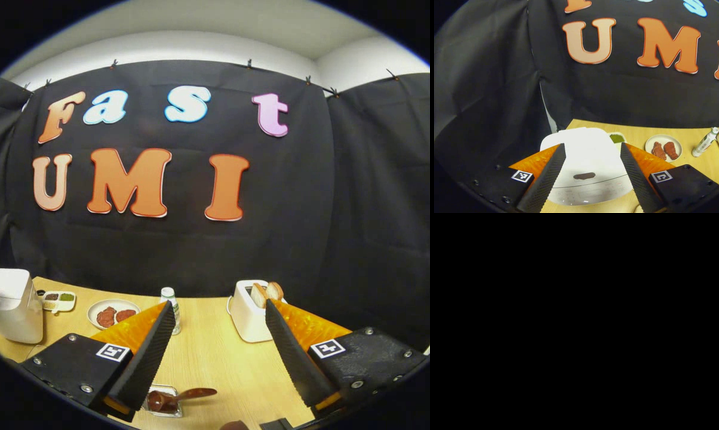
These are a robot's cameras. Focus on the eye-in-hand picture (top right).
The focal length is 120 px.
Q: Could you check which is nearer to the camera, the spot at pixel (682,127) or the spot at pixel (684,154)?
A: the spot at pixel (684,154)
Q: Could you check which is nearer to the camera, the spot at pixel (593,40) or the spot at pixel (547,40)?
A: the spot at pixel (593,40)
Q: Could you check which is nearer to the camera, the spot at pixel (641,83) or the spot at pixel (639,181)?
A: the spot at pixel (639,181)
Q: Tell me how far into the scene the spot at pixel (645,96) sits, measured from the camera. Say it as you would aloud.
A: fifty-six centimetres
